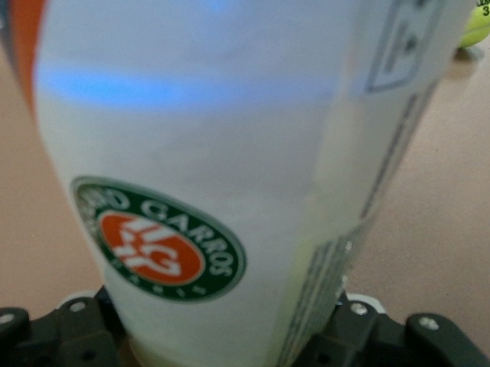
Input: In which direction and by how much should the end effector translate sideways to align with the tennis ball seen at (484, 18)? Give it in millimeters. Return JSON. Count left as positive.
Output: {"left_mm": -251}
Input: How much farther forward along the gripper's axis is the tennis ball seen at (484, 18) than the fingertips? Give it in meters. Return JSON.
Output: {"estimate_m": 0.212}
